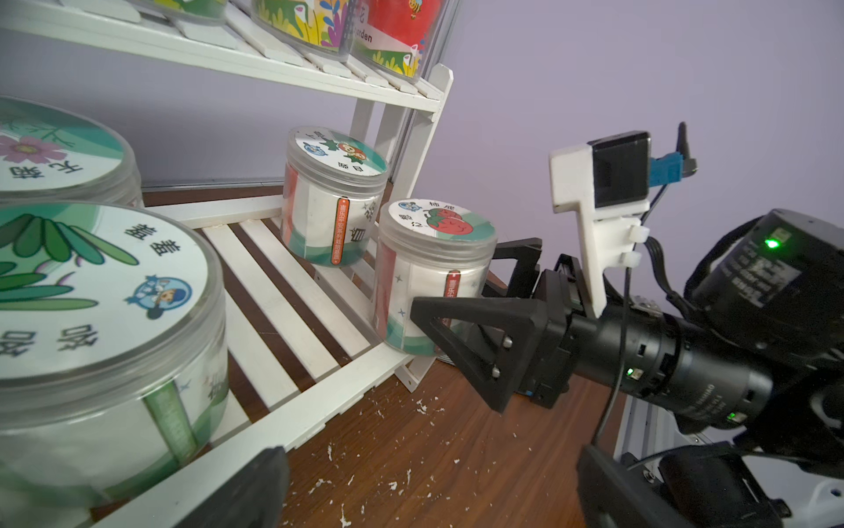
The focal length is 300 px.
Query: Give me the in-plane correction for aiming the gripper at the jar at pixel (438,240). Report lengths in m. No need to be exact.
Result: right by 0.01, up by 0.03
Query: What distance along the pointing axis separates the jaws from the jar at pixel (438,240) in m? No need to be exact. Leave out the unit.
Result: 0.11
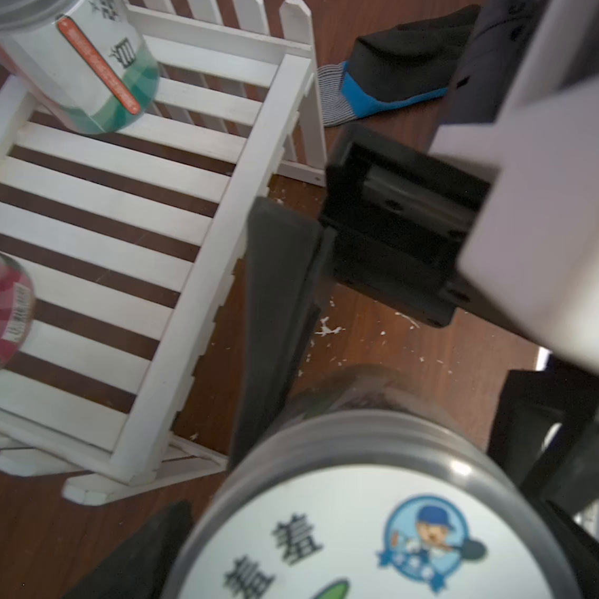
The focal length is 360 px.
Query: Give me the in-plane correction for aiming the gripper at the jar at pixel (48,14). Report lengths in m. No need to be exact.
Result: left by 0.16, up by 0.13
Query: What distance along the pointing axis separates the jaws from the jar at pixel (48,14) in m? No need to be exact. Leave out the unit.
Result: 0.18
